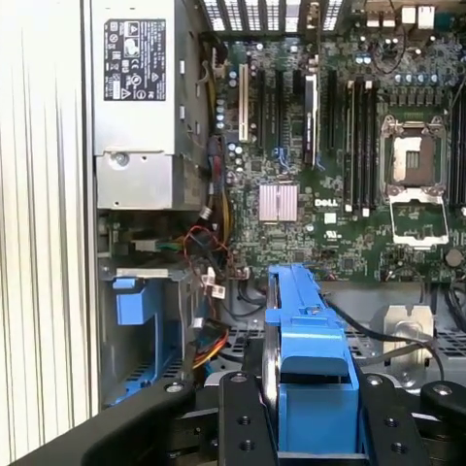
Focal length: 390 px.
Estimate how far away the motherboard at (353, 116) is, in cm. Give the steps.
Physical span ~ 29.6 cm
Edge pixels: (353, 25), (353, 280)
Apparent span = 280 - 25 = 255 px
Depth = focal length * physical span / apparent span = 390 * 29.6 / 255 = 45.3 cm
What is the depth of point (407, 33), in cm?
43.4
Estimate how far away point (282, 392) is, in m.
0.099
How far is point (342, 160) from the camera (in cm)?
45.0
